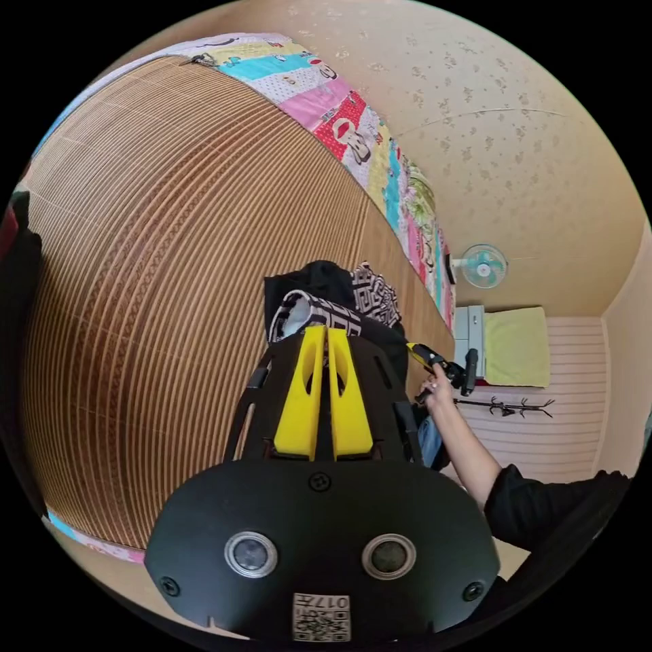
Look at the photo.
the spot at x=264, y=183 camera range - 0.237 meters
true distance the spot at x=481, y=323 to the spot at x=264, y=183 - 2.547 meters
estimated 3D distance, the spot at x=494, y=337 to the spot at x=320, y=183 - 2.596 meters
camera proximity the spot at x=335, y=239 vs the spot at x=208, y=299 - The spot at x=208, y=299
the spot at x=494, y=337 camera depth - 1.857 meters
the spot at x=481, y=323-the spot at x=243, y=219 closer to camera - The spot at x=243, y=219
